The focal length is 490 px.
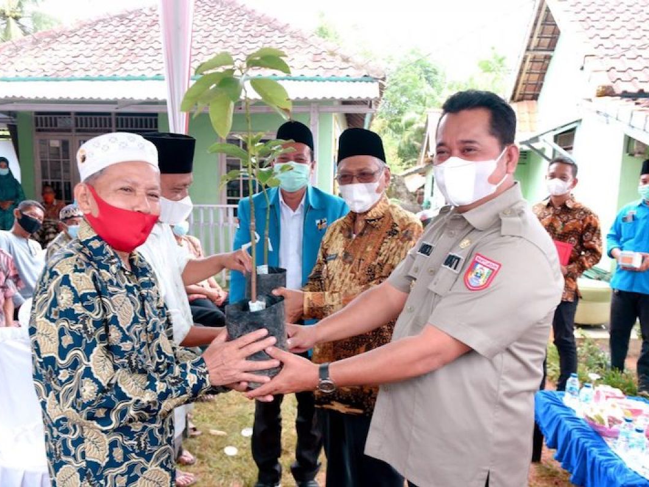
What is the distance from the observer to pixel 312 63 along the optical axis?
331 inches

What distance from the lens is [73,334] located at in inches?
52.2

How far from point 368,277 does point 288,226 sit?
108cm

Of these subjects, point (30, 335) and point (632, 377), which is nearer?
point (30, 335)

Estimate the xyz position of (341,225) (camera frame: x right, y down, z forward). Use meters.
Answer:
(0.09, -0.09, 2.53)

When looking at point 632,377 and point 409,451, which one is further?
point 632,377

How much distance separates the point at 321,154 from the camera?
9352 mm

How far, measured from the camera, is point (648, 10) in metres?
10.3

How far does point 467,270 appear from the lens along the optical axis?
60.2 inches

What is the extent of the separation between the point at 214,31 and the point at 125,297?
10.1 meters

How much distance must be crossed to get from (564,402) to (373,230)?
6.81 ft

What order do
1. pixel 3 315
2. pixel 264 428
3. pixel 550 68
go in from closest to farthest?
pixel 264 428, pixel 3 315, pixel 550 68

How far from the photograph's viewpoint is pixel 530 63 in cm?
1186

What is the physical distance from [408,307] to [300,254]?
1.53 m

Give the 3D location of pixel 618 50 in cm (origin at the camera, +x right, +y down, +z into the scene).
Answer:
(528, -347, 885)

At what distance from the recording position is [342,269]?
236 cm

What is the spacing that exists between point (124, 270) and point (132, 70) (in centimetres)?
810

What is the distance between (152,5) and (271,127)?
205 inches

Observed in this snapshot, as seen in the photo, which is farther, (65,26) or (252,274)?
(65,26)

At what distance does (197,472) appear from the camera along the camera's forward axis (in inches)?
138

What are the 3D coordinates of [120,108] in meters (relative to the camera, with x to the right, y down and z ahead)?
(-3.47, -2.30, 8.43)

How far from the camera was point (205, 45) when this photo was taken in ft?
31.7

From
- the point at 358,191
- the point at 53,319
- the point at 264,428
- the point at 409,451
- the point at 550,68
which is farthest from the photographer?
the point at 550,68
